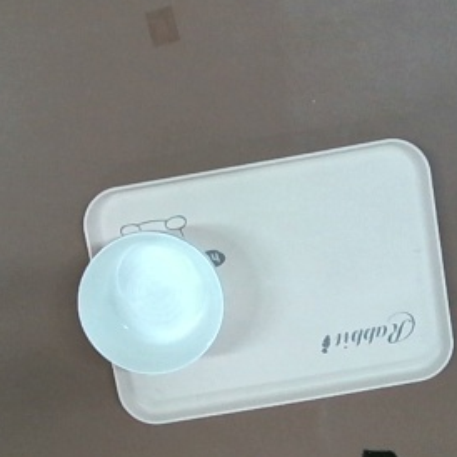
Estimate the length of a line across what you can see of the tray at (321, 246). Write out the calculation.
True size ≈ 21.9 cm
Edges: (250, 164), (292, 400)
Size in the image = √((292 - 250)² + (400 - 164)²) = 240 px
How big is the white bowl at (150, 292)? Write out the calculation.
True size ≈ 11.8 cm
Edges: (79, 302), (222, 302)
Size in the image = 222 - 79 = 143 px
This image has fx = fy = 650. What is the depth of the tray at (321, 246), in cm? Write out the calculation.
Distance = focal length · true size / size in the image = 650 · 21.9 / 240 = 59.3 cm
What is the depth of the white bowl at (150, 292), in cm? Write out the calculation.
Distance = focal length · true size / size in the image = 650 · 11.8 / 143 = 53.6 cm
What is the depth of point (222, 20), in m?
0.552
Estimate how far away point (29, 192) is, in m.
0.574
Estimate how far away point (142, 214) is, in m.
0.573
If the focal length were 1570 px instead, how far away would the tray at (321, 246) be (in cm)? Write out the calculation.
Distance = focal length · true size / size in the image = 1570 · 21.9 / 240 = 143.3 cm
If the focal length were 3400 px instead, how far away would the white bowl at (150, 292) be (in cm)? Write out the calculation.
Distance = focal length · true size / size in the image = 3400 · 11.8 / 143 = 280.6 cm
